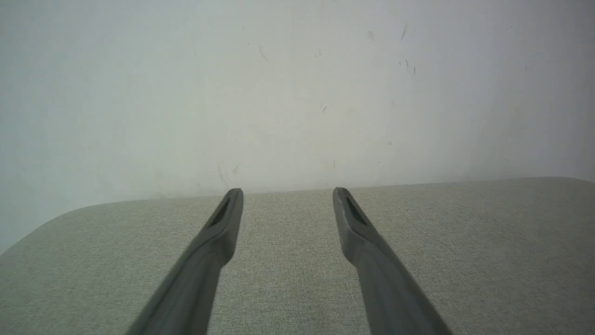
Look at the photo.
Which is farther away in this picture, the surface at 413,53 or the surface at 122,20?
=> the surface at 413,53
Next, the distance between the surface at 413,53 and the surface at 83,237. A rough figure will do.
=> 608 mm
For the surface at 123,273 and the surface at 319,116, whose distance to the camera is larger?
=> the surface at 319,116
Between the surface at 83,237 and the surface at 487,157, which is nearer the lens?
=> the surface at 83,237
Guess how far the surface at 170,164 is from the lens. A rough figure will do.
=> 463 mm
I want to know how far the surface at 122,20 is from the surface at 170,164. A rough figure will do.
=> 257 mm
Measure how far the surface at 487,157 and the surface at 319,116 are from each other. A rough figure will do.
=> 422 mm
